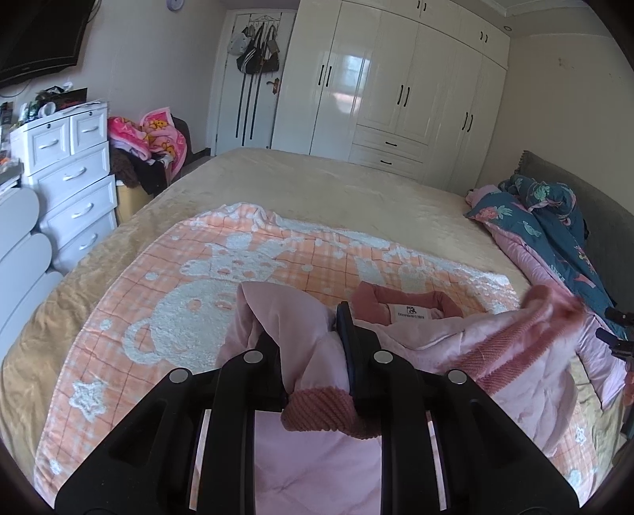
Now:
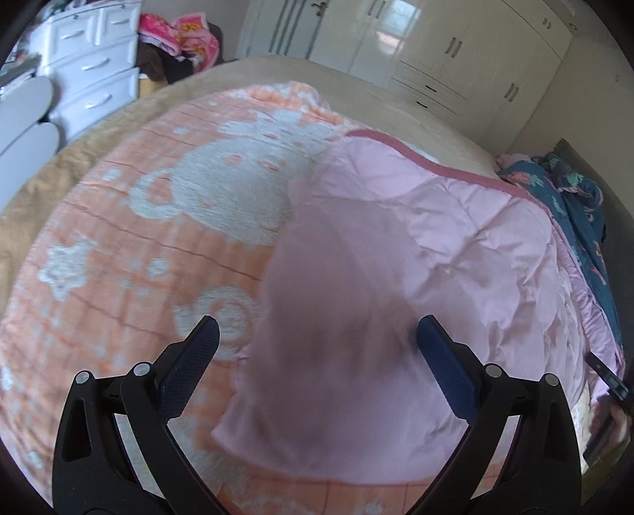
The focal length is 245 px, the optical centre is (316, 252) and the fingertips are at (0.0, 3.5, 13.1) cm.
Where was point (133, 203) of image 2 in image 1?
[127, 351]
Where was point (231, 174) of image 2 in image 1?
[194, 320]
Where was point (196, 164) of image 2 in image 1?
[167, 313]
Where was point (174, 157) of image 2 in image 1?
[149, 307]
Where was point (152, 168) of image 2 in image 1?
[135, 318]
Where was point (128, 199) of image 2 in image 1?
[122, 348]
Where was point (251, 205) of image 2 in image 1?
[211, 346]
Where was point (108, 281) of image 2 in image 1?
[121, 410]
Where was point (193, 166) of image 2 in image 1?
[164, 315]
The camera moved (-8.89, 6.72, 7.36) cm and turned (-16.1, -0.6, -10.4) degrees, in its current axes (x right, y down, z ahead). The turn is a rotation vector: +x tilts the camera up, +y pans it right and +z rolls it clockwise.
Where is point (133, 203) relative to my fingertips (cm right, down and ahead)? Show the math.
Match in image 1: (127, 351)
Lens distortion: too large to triangulate
Depth by eye ~ 19.6 cm
Right of the camera ~ -18.8 cm
Down from the camera ~ -5.0 cm
From the fingertips = (right, down, depth) - fingertips = (-18.8, -5.0, 19.6) - (0.0, 3.5, 13.1) = (-18.8, -8.5, 6.5) cm
Would closing now pinch that exact spot? no
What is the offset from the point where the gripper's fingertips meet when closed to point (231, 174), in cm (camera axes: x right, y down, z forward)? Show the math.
Match in image 1: (194, 320)
Lens distortion: too large to triangulate
Depth by eye ~ 27.0 cm
Right of the camera ~ -10.2 cm
Down from the camera ~ -9.4 cm
From the fingertips = (right, down, depth) - fingertips = (-10.2, -9.4, 27.0) - (0.0, 3.5, 13.1) = (-10.2, -12.9, 13.9) cm
Would closing now pinch that exact spot? no
